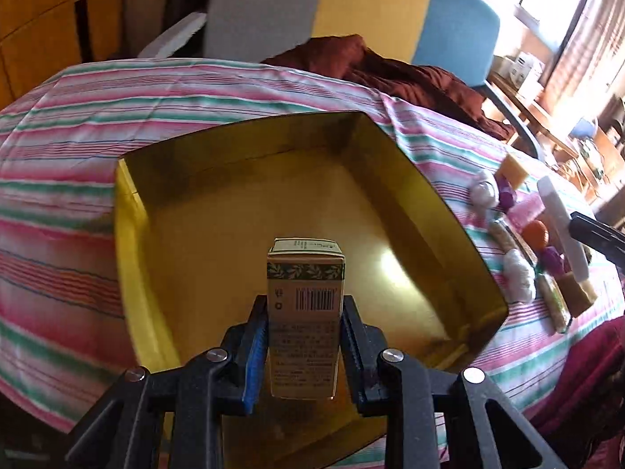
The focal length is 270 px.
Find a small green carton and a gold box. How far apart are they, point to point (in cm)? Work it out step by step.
Small green carton: at (304, 311), depth: about 10.7 cm
Gold box: at (140, 204), depth: about 23.9 cm
Difference across the image: about 17.3 cm
Depth difference = 23.9 - 10.7 = 13.2 cm
Total distance = sqrt(difference across the image^2 + depth difference^2) = sqrt(17.3^2 + 13.2^2) = 21.8 cm
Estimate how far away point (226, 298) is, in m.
0.21
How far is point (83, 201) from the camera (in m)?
0.23
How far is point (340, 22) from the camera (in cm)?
73.4
